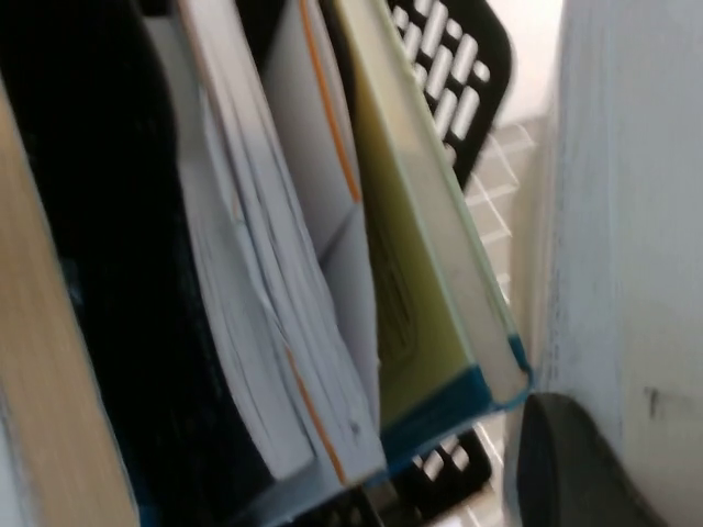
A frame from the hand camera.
> Not the pixel distance, the real one: how far is the surface at (562,421) from the surface at (493,167)? Round it.
60 cm
> Need depth of the surface at (562,421) from the camera. Round it.
10 cm
> Give the depth of the surface at (464,480) relative to the camera. Round it.
44 cm
> For this image, determine the depth of the surface at (501,158). Round it.
66 cm
> Is it the surface at (602,486) or the surface at (493,167) that's farther from the camera?
the surface at (493,167)
> The surface at (501,158) from the surface at (464,480), distance? Round it.
34 cm
